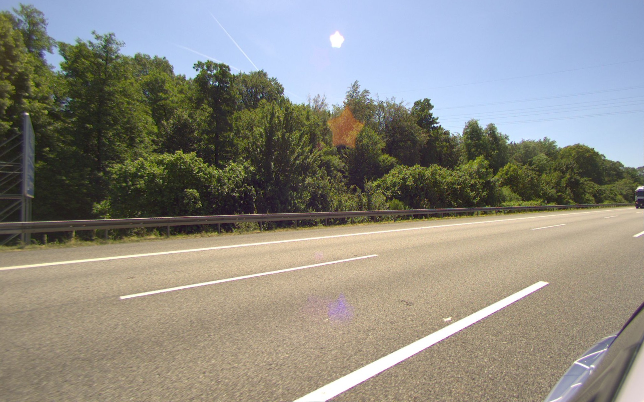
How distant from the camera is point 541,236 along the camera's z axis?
496 inches

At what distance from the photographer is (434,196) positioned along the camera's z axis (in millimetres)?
30585

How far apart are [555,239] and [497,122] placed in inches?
2961

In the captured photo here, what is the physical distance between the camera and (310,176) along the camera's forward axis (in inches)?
872

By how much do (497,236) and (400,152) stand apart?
55200 millimetres

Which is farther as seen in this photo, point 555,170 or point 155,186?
point 555,170

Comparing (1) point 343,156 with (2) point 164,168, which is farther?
(1) point 343,156

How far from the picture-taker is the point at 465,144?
2947 inches

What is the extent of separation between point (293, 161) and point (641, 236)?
16.6 metres

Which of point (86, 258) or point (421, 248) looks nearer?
point (86, 258)

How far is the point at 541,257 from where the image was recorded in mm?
8168

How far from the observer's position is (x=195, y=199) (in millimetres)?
18238

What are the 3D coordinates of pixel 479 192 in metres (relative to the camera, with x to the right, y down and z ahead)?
(18.10, -0.55, 37.20)

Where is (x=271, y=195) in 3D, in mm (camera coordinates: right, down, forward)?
(-2719, -80, 19588)

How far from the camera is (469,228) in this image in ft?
51.8

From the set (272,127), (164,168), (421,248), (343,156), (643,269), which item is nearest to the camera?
(643,269)

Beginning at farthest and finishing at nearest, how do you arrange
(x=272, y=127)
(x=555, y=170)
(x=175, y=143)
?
(x=555, y=170), (x=175, y=143), (x=272, y=127)

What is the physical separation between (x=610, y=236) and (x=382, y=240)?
9.17m

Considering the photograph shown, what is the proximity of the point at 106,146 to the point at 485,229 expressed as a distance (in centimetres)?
3243

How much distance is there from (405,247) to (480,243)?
2761 millimetres

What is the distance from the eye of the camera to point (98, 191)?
2953 centimetres

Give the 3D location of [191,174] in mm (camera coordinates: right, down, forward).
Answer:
(-6787, -1171, 17838)

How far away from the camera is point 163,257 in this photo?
318 inches
